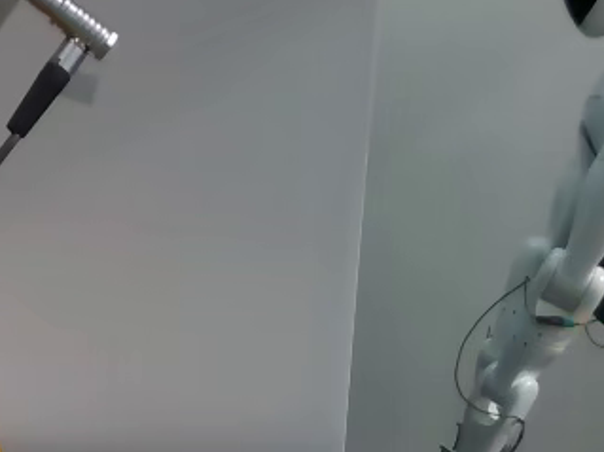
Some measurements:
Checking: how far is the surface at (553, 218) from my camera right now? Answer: 207.5 cm
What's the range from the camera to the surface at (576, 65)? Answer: 270.7 cm
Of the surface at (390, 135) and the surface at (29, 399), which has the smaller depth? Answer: the surface at (29, 399)
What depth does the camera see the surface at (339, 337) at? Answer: 79.8 cm
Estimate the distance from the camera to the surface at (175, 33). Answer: 78.6 cm
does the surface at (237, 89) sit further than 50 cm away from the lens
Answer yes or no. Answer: yes
